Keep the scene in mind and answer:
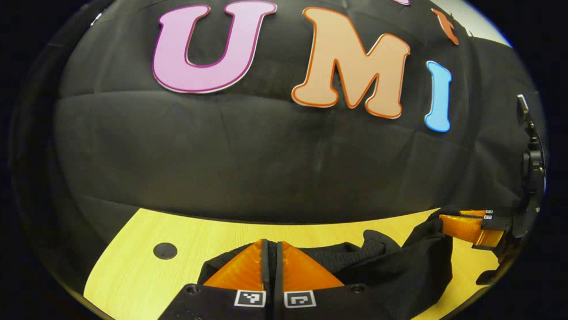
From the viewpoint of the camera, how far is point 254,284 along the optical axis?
7.3cm

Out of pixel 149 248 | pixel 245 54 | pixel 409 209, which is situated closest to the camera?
pixel 149 248

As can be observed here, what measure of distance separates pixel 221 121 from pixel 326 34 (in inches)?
13.29

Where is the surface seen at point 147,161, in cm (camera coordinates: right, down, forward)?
(-32.7, 0.4, 34.5)

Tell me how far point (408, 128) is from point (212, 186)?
579 mm

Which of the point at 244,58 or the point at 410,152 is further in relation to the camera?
the point at 410,152

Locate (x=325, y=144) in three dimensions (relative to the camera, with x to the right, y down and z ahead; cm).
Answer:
(9.8, -4.1, 41.4)

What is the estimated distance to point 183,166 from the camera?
1.228 ft

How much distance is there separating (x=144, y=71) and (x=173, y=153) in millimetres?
246

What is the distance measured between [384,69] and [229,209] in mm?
583

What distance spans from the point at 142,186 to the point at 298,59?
1.685 ft

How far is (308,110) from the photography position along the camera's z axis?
0.381 metres

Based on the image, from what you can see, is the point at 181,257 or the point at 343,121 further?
the point at 343,121

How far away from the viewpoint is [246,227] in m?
0.398

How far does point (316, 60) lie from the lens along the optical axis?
341mm

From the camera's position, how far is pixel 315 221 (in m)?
0.494

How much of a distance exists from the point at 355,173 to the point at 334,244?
0.217 meters

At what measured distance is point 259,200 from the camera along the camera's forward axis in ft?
1.414

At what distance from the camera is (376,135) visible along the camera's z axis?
0.433m

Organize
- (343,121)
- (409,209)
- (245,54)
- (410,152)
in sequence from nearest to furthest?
1. (245,54)
2. (343,121)
3. (410,152)
4. (409,209)

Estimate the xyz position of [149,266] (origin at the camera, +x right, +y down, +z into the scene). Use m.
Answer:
(-0.231, 0.214, 0.196)

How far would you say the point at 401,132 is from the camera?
44.7 cm
